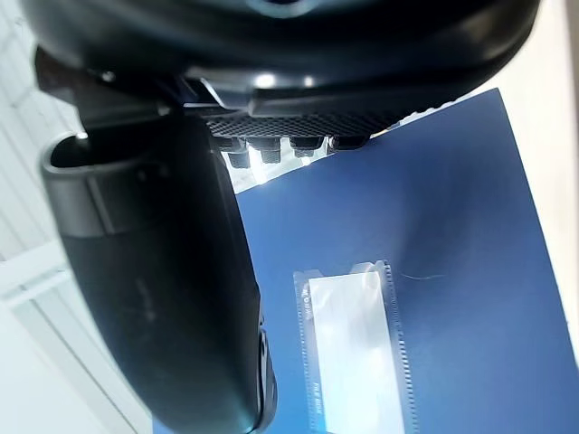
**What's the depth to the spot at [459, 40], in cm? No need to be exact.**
5 centimetres.

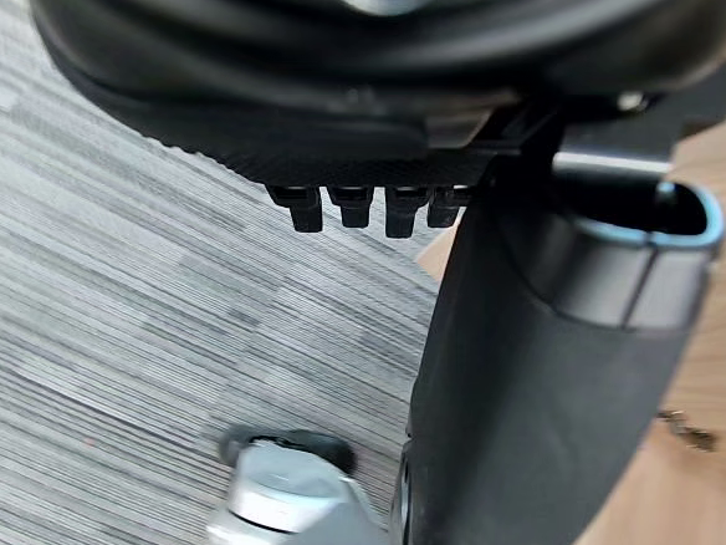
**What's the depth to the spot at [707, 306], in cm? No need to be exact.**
33 centimetres.

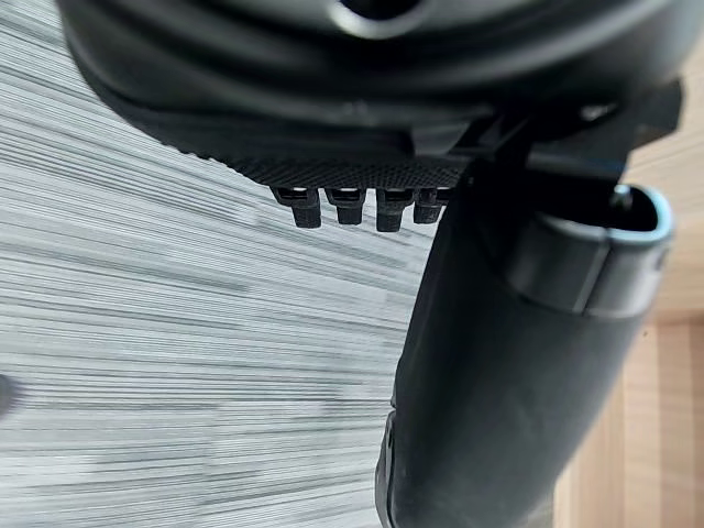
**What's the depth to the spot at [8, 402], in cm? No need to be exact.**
41 centimetres.

